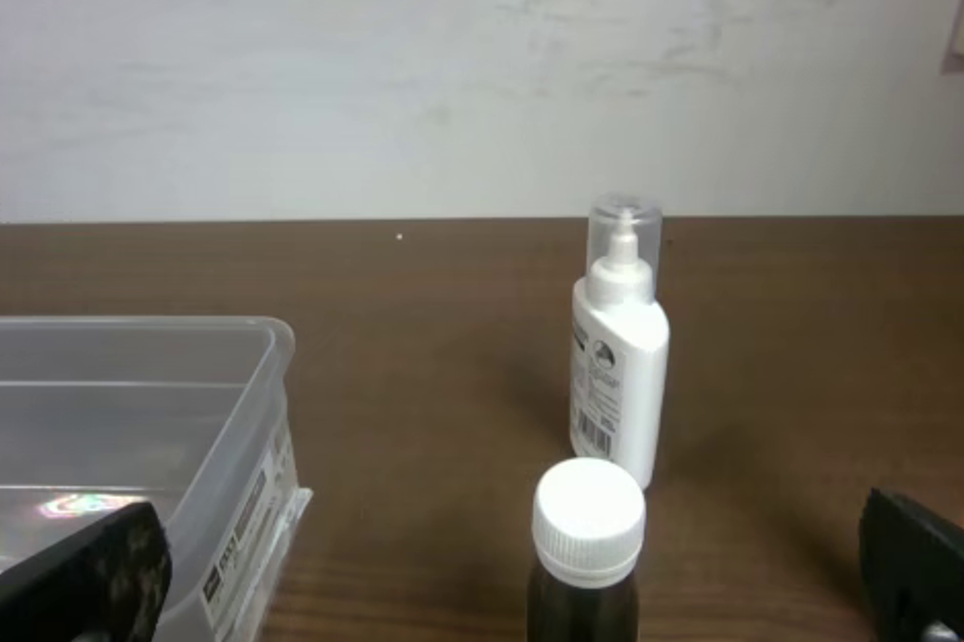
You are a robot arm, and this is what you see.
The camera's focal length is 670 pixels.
Grasp planning: width of the white cap at pixel x=589, y=509? (Unit: inches)
=> 1.1 inches
Can you tell how far the white cap at pixel x=589, y=509 is from the camera? (Unit: inches)
=> 6.9 inches
